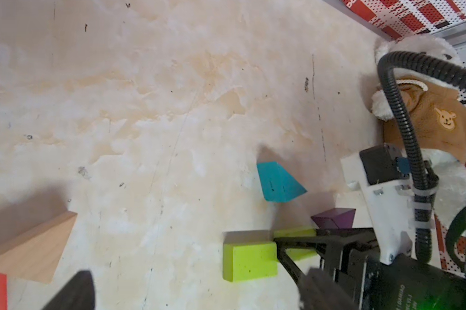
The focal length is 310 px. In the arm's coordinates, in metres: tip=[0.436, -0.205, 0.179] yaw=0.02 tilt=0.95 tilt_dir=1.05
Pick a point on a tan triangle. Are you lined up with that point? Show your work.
Tan triangle: pixel (26, 257)
Going straight down, the gripper lands at: (65, 246)
Gap right in the image ≈ -0.029 m
Gap up in the image ≈ -0.002 m
Image right, in the arm's axes = (cos(yaw), sin(yaw)) = (cos(0.02), sin(0.02)) = (1.000, 0.020)
Image up, in the arm's axes = (-sin(yaw), cos(yaw)) = (-0.020, 1.000)
Move = gap right * image right + gap up * image up = -0.029 * (1.000, 0.020) + (-0.002) * (-0.020, 1.000) = (-0.029, -0.003) m
Goal = tip + move = (0.436, -0.205) + (-0.029, -0.003) = (0.407, -0.208) m
Distance to move = sqrt((-0.029)^2 + (-0.003)^2) = 0.029 m
Lined up (within 0.02 m)? 0.029 >= 0.02, so no
